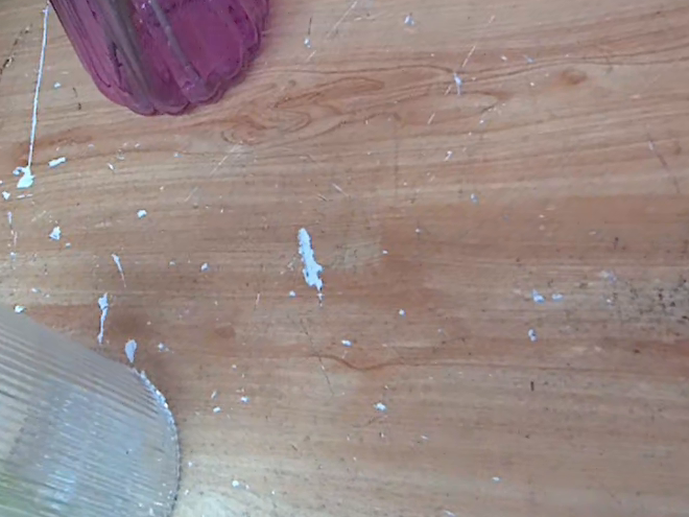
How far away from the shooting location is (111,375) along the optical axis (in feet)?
0.850

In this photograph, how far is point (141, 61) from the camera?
12.60 inches

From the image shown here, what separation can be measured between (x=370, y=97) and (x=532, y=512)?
0.176 m

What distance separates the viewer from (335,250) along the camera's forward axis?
1.044 ft

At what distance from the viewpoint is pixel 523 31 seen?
13.43 inches

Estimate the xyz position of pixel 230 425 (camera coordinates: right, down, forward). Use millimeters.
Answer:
(-50, 64, 298)

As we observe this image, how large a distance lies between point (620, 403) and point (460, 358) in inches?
2.08

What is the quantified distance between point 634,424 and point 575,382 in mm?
21

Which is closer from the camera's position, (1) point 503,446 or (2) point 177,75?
(1) point 503,446

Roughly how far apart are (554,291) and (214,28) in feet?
0.596

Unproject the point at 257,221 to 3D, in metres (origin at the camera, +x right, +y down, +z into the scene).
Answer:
(-0.043, -0.017, 0.330)

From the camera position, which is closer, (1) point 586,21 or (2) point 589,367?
(2) point 589,367

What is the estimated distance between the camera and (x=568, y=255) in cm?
30.0

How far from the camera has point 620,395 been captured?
279 mm

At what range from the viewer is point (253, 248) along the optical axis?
0.325 m

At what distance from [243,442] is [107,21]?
186 mm

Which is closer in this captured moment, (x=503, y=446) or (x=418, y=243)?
(x=503, y=446)

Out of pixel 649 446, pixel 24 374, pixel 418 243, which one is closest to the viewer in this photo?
pixel 24 374

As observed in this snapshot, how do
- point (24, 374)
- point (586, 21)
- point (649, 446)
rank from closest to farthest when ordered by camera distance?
point (24, 374)
point (649, 446)
point (586, 21)

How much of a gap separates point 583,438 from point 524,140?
11.4cm

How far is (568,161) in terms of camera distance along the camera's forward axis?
1.030ft

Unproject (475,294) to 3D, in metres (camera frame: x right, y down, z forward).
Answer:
(0.048, 0.011, 0.301)

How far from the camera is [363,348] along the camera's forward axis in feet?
0.984
